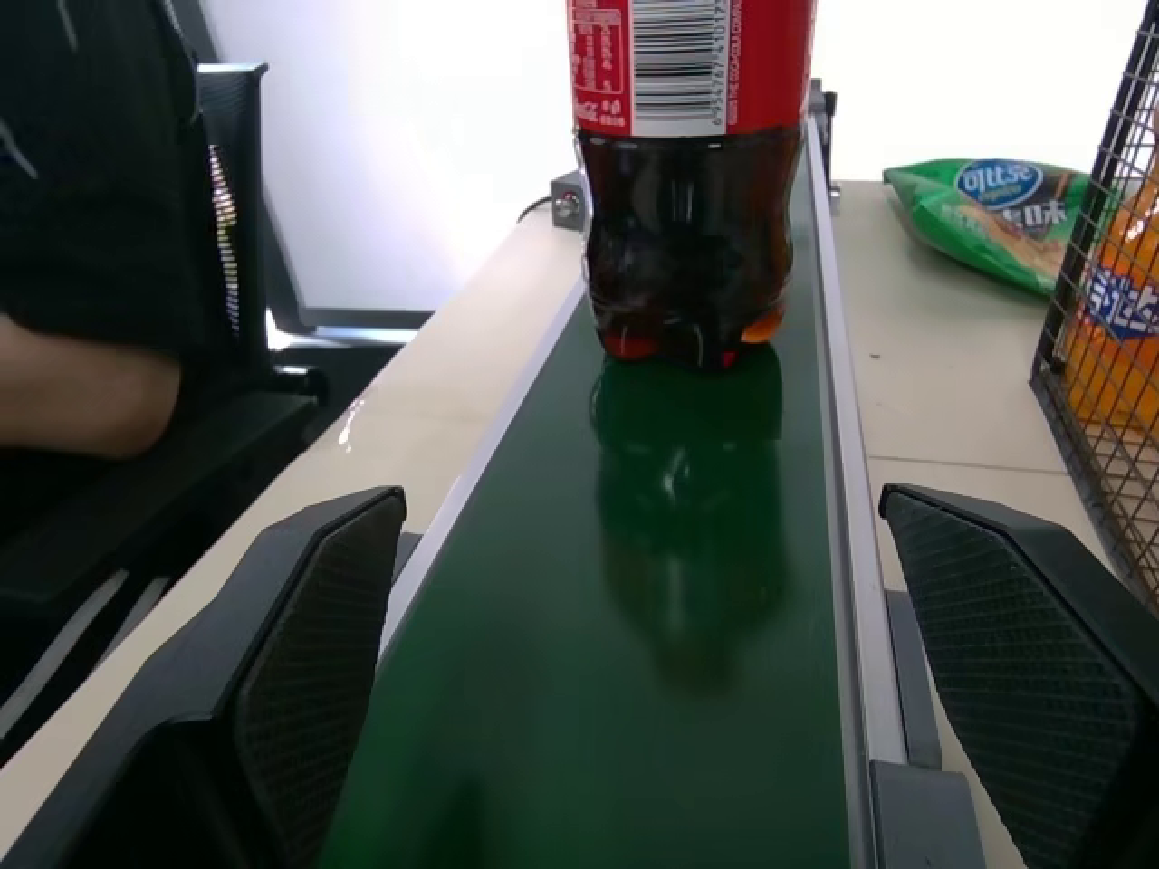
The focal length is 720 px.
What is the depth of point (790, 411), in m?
0.194
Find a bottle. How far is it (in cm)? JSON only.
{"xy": [690, 85], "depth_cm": 17.1}
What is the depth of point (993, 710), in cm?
7.6
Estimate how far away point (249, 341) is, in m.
0.654
